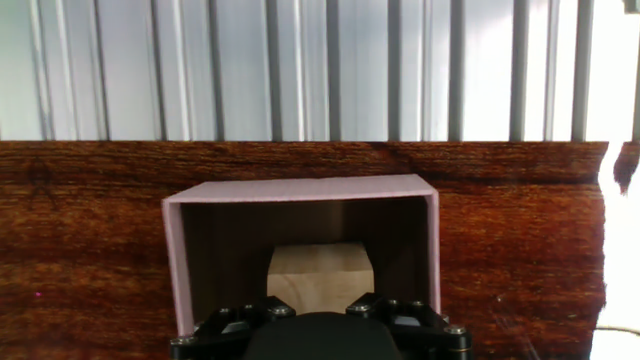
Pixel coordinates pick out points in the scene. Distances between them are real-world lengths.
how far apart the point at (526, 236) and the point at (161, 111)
0.266 m
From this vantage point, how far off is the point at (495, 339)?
0.324 m
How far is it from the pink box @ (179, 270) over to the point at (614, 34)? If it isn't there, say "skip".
0.307 m
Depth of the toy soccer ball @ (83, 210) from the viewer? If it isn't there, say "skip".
skip
